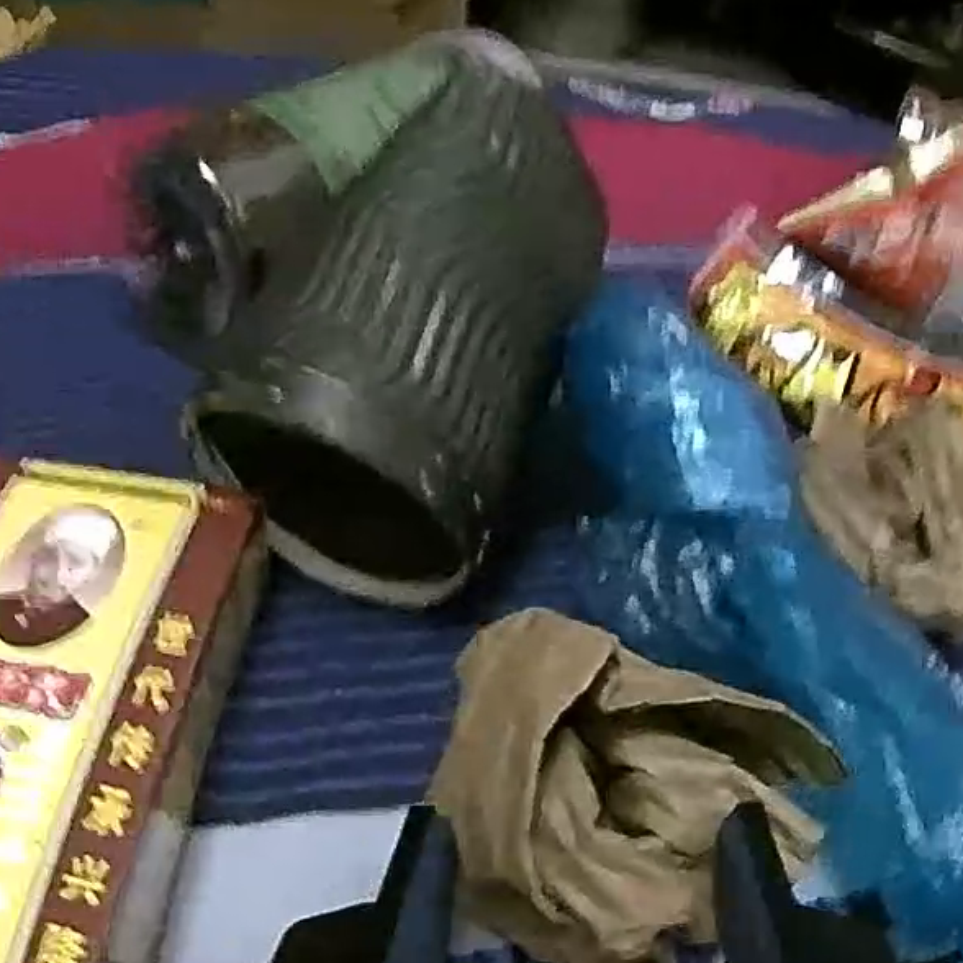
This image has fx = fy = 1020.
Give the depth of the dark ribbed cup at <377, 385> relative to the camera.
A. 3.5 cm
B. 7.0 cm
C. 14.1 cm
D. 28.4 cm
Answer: C.
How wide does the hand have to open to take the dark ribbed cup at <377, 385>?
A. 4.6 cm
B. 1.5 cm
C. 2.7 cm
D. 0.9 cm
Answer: A.
